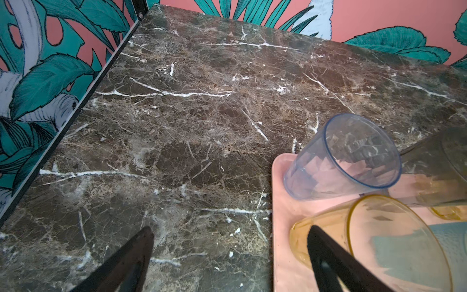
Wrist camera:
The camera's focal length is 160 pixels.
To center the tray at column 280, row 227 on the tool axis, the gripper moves 8.5 centimeters to the right and 14.4 centimeters down.
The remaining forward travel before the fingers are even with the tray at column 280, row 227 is 11.3 centimeters.
